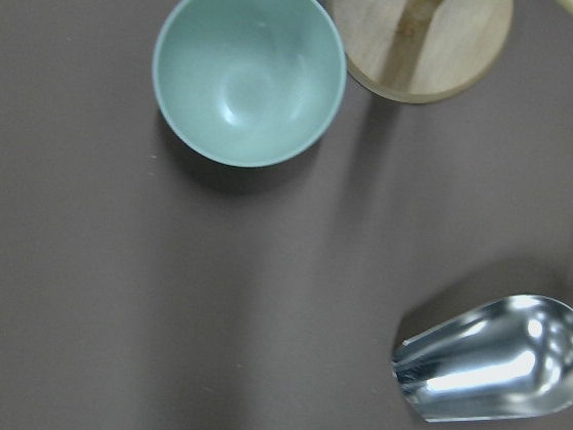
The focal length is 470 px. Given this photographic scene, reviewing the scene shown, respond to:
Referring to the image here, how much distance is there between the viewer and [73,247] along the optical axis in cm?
39.3

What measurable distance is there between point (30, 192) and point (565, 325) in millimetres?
435

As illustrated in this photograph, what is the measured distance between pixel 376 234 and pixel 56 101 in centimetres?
28.3

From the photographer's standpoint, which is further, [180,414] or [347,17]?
[180,414]

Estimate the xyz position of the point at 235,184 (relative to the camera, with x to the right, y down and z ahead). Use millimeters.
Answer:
(-42, -25, 390)

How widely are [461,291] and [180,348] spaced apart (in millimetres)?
239

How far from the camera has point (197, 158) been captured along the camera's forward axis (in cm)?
38.9

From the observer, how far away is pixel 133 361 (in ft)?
1.301

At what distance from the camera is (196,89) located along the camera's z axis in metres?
0.364

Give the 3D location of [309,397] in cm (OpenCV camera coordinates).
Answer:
(1.9, 15.3, 39.6)

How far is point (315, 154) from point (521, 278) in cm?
20.0

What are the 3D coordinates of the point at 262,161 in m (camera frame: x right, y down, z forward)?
(-0.017, -0.038, 0.336)

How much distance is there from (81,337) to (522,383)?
0.358 metres

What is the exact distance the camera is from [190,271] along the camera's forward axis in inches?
15.47

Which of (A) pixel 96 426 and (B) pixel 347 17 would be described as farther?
(A) pixel 96 426

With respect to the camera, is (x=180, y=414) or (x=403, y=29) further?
(x=180, y=414)

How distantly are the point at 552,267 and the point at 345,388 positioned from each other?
0.199 meters

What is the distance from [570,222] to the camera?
1.270 feet

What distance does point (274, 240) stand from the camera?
39.1 centimetres

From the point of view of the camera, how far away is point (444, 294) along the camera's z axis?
391 mm

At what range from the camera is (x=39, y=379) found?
0.398 metres
